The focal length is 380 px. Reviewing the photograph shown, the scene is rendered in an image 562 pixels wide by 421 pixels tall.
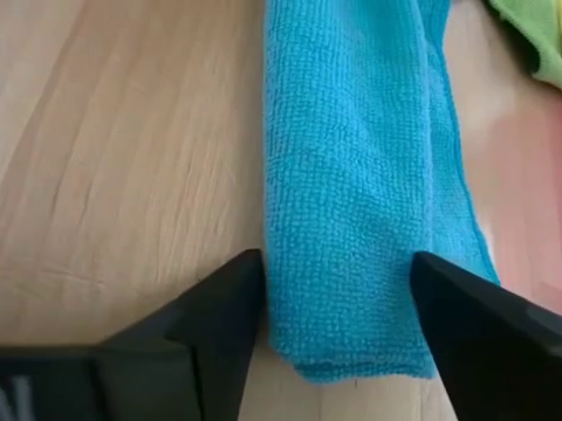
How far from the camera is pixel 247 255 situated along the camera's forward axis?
101 mm

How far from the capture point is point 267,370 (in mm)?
95

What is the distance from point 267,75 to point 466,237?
9.8 cm

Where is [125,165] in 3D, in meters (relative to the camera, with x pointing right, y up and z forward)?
(-0.036, 0.010, 0.089)

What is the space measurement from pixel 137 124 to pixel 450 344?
88mm

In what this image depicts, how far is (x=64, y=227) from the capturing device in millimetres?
80

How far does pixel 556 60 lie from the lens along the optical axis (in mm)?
257

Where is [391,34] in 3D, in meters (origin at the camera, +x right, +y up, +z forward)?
(0.040, 0.064, 0.136)

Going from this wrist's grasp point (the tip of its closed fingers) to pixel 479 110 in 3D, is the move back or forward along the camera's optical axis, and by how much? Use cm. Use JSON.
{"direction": "forward", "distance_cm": 8.7}

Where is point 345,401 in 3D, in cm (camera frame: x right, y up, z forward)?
(1.9, -5.6, 11.0)

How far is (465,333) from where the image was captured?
75 mm

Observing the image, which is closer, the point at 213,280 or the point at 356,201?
the point at 213,280

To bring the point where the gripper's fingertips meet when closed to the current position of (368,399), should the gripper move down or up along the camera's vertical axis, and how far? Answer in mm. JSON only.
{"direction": "down", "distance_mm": 39}

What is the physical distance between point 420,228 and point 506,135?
13.9 cm

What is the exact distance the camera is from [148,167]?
3.64 inches

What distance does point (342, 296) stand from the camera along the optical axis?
0.097m

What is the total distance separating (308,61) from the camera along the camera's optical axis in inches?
4.49

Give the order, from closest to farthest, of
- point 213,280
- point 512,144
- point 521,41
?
point 213,280 → point 512,144 → point 521,41

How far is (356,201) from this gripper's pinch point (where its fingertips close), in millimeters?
22

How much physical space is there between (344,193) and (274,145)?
0.077 ft

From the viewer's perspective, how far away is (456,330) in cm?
7.8

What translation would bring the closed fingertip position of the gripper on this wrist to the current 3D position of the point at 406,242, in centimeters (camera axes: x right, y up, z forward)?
(2.2, 0.9, 0.2)

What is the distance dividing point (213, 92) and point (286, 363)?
0.250 ft

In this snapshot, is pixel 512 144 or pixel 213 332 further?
pixel 512 144

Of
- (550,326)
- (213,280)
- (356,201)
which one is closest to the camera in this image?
(550,326)

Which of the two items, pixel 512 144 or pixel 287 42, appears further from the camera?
pixel 512 144

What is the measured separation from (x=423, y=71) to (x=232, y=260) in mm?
95
